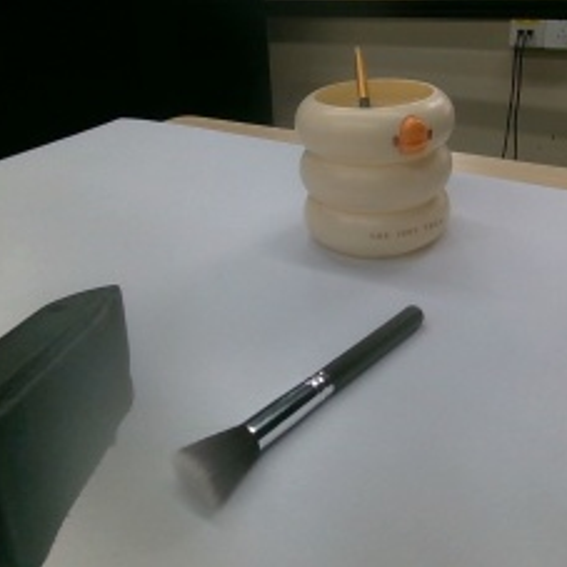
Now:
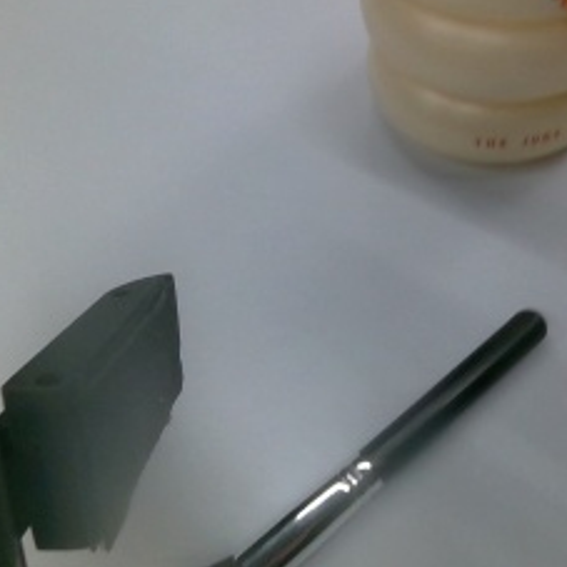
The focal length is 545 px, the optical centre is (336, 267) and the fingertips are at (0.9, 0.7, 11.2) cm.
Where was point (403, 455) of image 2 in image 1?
[345, 377]
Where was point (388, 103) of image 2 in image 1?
[317, 228]
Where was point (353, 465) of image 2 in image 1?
[314, 376]
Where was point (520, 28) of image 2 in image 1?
[383, 167]
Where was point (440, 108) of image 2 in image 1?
[349, 224]
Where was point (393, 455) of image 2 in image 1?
[339, 374]
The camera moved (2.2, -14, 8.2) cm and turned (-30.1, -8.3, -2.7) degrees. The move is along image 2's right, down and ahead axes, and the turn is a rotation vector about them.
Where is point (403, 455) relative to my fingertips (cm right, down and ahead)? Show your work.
In image 1: (345, 377)
Lens distortion: small
With the camera's turn undone = (345, 377) rotated by (30.1, 8.3, 2.7) degrees = (430, 84)
Shift in y = 84 − 455 = -371 px
Pixels from centre = 84 − 267 = -183 px
Depth = (focal length × move down − pixels from centre × move ahead) ÷ shift = (545 × (-14) − (-183) × 8.2) ÷ (-371) = (-7630 − (-1500.6)) ÷ (-371) = -6129.4 ÷ (-371) = 16.5 cm
Right of the camera = (x − centre x) × depth ÷ focal length = (403 − 336) × 16.5 ÷ 545 = 2.0 cm
Down from the camera = (y − centre y) × depth ÷ focal length = (455 − 267) × 16.5 ÷ 545 = 5.7 cm
From the fingertips = (right, down, depth) − fingertips = (2.0, 5.7, 16.5) − (0.9, 0.7, 11.2) = (1.1, 5.0, 5.3) cm
If I closed now, would that point be between the fingertips? no
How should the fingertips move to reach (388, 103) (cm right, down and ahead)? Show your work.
In image 1: (317, 228)
Lens distortion: small
With the camera's turn undone = (317, 228) rotated by (30.1, 8.3, 2.7) degrees = (413, -104)
Shift in y = -104 − 103 = -207 px
Pixels from centre = -104 − 267 = -371 px
Depth = (focal length × move down − pixels from centre × move ahead) ÷ shift = (545 × (-14) − (-371) × 8.2) ÷ (-207) = (-7630 − (-3042.2)) ÷ (-207) = -4587.8 ÷ (-207) = 22.2 cm
Right of the camera = (x − centre x) × depth ÷ focal length = (388 − 336) × 22.2 ÷ 545 = 2.1 cm
Down from the camera = (y − centre y) × depth ÷ focal length = (103 − 267) × 22.2 ÷ 545 = -6.7 cm
From the fingertips = (right, down, depth) − fingertips = (2.1, -6.7, 22.2) − (0.9, 0.7, 11.2) = (1.2, -7.4, 11.0) cm
If I closed now, would that point be between the fingertips? no
